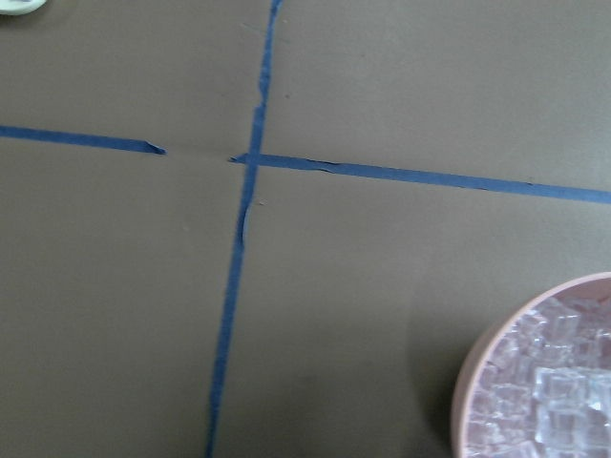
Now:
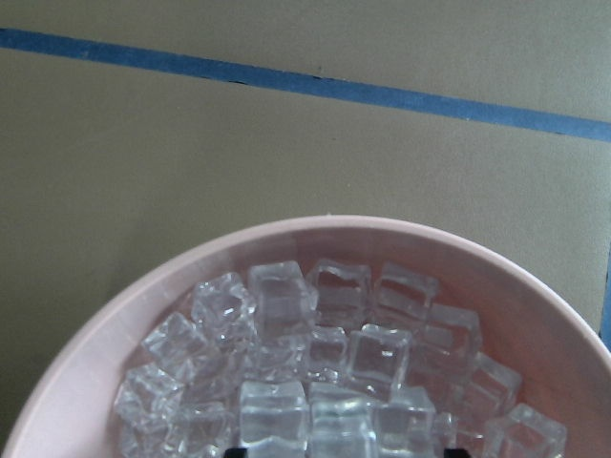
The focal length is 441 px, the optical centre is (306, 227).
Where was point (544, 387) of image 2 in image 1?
out of view
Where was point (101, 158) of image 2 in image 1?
[402, 238]
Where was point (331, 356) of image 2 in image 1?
[590, 352]
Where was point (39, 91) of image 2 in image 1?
[363, 199]
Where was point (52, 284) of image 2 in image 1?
[376, 317]
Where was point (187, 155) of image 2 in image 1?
[454, 234]
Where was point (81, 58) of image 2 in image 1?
[387, 178]
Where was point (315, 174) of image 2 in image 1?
[535, 243]
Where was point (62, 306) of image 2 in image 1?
[383, 331]
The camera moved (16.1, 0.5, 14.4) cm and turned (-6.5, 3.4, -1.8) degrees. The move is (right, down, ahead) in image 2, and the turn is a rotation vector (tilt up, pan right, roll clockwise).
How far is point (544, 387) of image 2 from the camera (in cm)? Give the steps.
Match in image 1: out of view, so can't triangulate
Estimated depth ≈ 17.0 cm
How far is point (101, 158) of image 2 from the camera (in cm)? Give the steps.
Match in image 1: (402, 238)
Lens distortion: small
Without the rotation = (402, 238) rotated by (6.5, -3.4, 1.8) degrees = (376, 191)
Parallax in x = 376 − 101 = 275 px
Pixels from centre = 376 − 306 = 70 px
Depth = (focal length × move right − pixels from centre × move ahead) ÷ parallax = (441 × 16.1 − 70 × 14.4) ÷ 275 = (7100.1 − 1008) ÷ 275 = 6092.1 ÷ 275 = 22.2 cm
